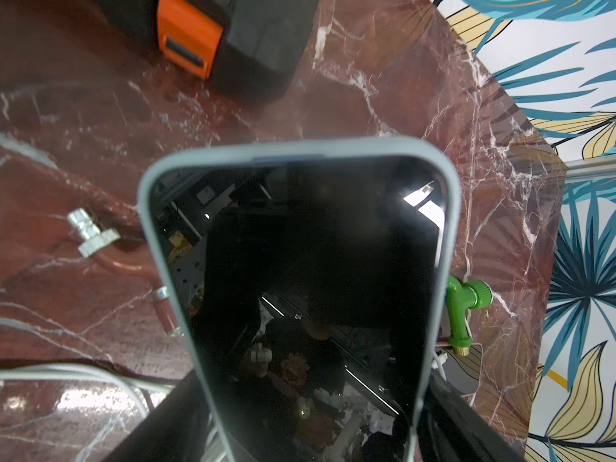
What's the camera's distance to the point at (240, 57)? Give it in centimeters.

17.3 cm or so.

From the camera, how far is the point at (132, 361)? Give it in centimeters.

About 20.1 cm from the camera.

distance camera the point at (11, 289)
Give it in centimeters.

Somewhere near 17.0 cm.

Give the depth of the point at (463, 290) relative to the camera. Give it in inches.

Depth: 14.3 in.

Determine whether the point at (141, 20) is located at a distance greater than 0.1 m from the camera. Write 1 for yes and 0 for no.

1

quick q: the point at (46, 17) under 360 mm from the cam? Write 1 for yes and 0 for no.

1

